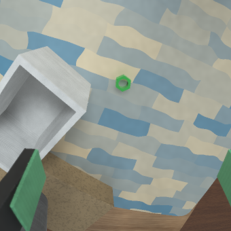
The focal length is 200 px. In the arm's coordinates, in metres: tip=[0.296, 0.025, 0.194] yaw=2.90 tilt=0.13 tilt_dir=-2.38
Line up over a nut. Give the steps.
Nut: at (126, 86)
Spot straight below the gripper: (114, 83)
Offset right in the picture ≈ 0.013 m
Offset up in the picture ≈ -0.003 m
Picture right, in the arm's axes = (cos(yaw), sin(yaw)) = (cos(2.90), sin(2.90)) = (-0.971, 0.239)
Picture up, in the arm's axes = (-sin(yaw), cos(yaw)) = (-0.239, -0.971)
Move = offset right × picture right + offset up × picture up = 0.013 × (-0.971, 0.239) + (-0.003) × (-0.239, -0.971) = (-0.012, 0.006) m
Target = tip + move = (0.296, 0.025) + (-0.012, 0.006) = (0.284, 0.031) m
Distance to move = √((-0.012)² + 0.006²) = 0.013 m
Lined up before the move (within 0.02 m)? 0.013 < 0.02, so yes
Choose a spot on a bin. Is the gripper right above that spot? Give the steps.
Bin: at (30, 107)
Spot straight below the gripper: (114, 83)
Offset right in the picture ≈ -0.101 m
Offset up in the picture ≈ -0.027 m
Picture right, in the arm's axes = (cos(yaw), sin(yaw)) = (cos(2.90), sin(2.90)) = (-0.971, 0.239)
Picture up, in the arm's axes = (-sin(yaw), cos(yaw)) = (-0.239, -0.971)
Move = offset right × picture right + offset up × picture up = -0.101 × (-0.971, 0.239) + (-0.027) × (-0.239, -0.971) = (0.105, 0.002) m
Target = tip + move = (0.296, 0.025) + (0.105, 0.002) = (0.401, 0.027) m
Distance to move = √(0.105² + 0.002²) = 0.105 m
Lined up (within 0.02 m)? 0.105 ≥ 0.02, so no
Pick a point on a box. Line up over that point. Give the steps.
Box: at (60, 189)
Spot straight below the gripper: (114, 83)
Offset right in the picture ≈ -0.069 m
Offset up in the picture ≈ -0.124 m
Picture right, in the arm's axes = (cos(yaw), sin(yaw)) = (cos(2.90), sin(2.90)) = (-0.971, 0.239)
Picture up, in the arm's axes = (-sin(yaw), cos(yaw)) = (-0.239, -0.971)
Move = offset right × picture right + offset up × picture up = -0.069 × (-0.971, 0.239) + (-0.124) × (-0.239, -0.971) = (0.097, 0.104) m
Target = tip + move = (0.296, 0.025) + (0.097, 0.104) = (0.393, 0.129) m
Distance to move = √(0.097² + 0.104²) = 0.142 m
Lined up before the move (within 0.02 m)? 0.142 ≥ 0.02, so no
